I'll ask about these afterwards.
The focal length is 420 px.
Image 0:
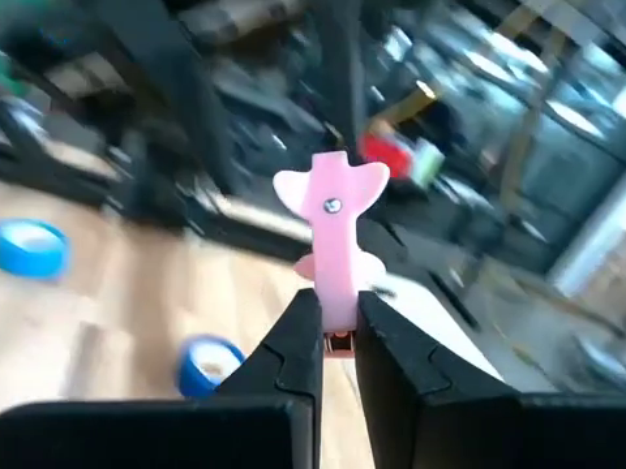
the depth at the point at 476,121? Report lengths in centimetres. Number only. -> 356
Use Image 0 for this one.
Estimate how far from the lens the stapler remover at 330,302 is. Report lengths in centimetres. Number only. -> 10
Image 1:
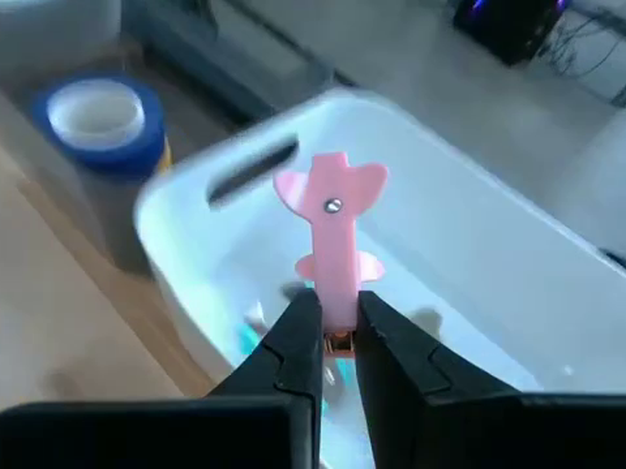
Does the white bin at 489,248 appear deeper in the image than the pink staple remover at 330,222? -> Yes.
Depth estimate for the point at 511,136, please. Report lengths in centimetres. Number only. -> 202
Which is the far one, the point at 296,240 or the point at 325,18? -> point at 325,18
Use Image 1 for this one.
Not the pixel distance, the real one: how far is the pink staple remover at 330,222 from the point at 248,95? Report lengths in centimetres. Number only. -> 21
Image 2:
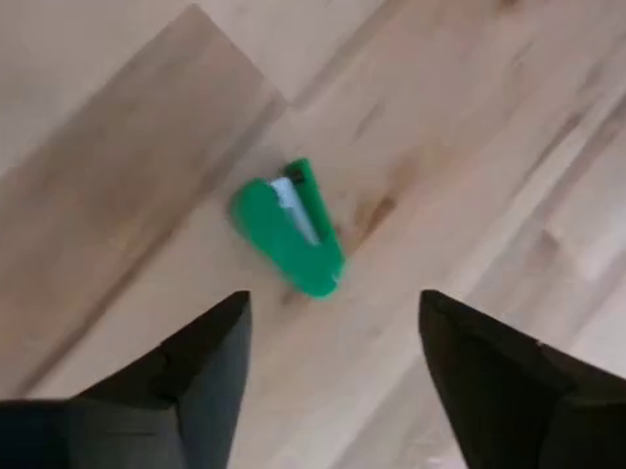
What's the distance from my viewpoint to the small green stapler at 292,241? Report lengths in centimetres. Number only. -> 12
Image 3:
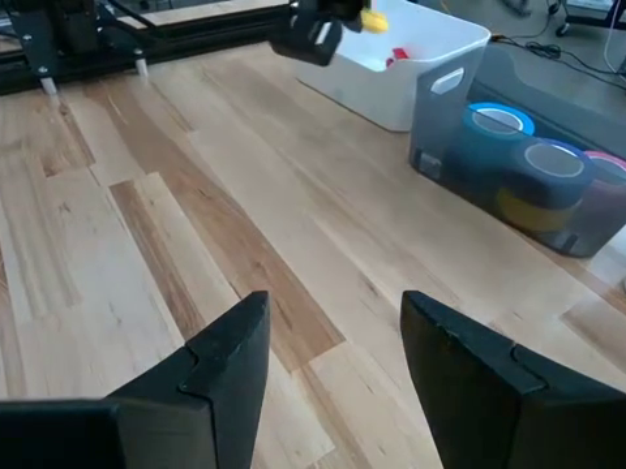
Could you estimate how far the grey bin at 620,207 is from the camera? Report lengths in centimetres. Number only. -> 29
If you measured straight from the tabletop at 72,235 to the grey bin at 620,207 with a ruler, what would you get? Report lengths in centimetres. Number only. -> 40
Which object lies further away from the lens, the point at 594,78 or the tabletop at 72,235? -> point at 594,78
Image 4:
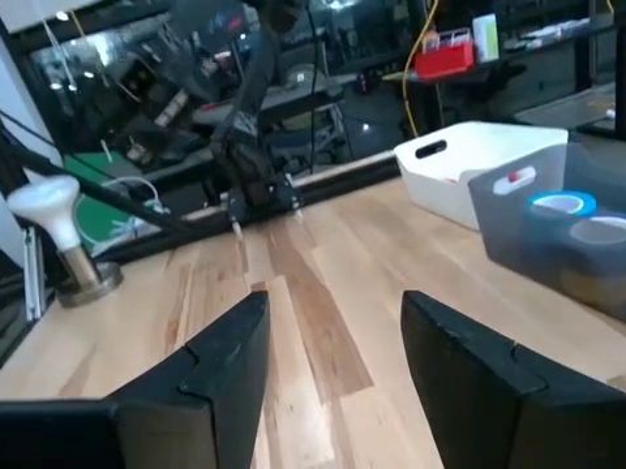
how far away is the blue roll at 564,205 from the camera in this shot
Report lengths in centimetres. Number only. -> 39
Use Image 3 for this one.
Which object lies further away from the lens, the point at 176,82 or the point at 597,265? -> point at 176,82
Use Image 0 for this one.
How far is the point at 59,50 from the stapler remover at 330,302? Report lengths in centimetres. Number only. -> 14
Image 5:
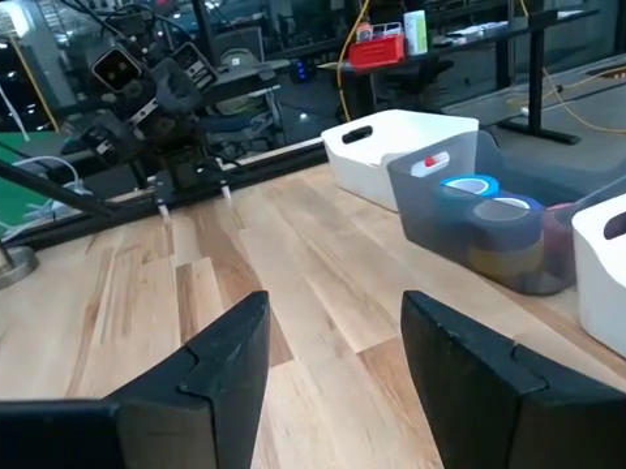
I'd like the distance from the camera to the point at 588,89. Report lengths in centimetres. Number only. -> 387
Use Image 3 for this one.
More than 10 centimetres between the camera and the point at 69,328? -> Yes.
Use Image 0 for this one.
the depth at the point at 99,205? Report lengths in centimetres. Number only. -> 55
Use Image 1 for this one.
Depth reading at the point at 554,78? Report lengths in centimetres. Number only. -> 248
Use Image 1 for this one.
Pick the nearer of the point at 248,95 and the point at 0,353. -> point at 0,353
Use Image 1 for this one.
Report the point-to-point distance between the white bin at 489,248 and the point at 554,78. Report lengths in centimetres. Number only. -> 278
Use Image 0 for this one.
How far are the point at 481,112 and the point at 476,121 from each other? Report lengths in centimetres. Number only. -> 8
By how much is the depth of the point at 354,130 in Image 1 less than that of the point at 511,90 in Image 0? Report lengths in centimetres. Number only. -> 326
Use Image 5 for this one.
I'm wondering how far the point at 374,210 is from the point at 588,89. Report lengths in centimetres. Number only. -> 430
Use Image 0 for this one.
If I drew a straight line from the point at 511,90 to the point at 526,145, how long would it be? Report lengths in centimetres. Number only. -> 52
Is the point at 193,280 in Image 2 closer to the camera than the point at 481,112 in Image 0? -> Yes.
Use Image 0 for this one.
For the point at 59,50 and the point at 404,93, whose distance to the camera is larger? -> point at 404,93
